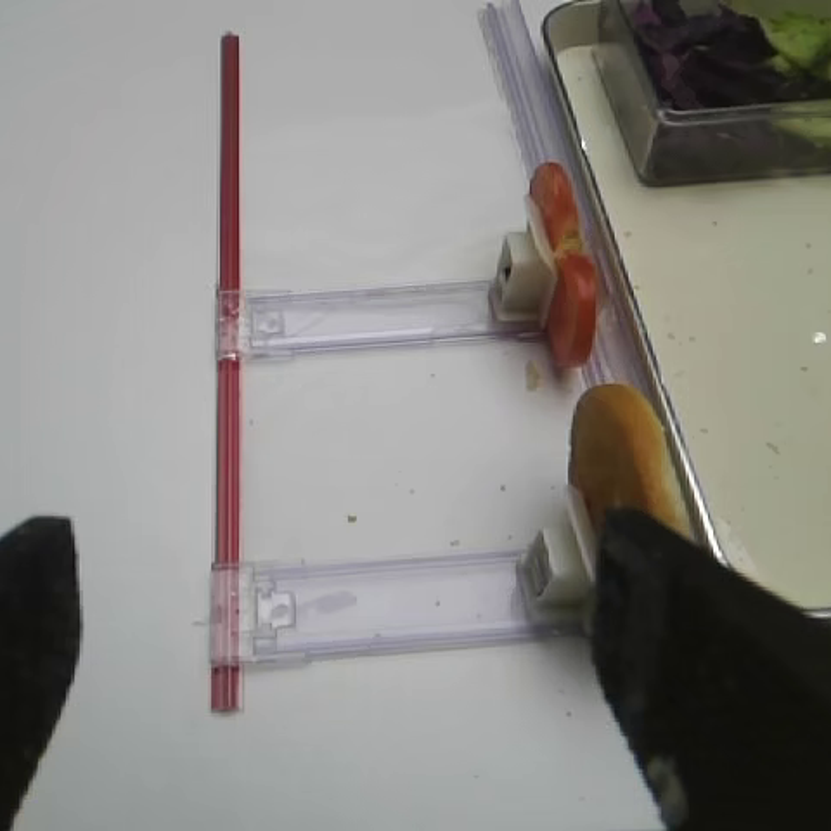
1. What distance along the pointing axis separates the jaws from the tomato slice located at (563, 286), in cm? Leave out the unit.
21.8
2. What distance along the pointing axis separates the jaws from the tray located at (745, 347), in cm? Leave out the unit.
24.1
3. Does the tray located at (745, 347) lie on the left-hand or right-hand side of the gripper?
right
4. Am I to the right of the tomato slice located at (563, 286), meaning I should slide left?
No.
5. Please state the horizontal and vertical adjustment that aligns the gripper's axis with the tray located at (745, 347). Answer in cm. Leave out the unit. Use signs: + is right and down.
17.9, 5.2
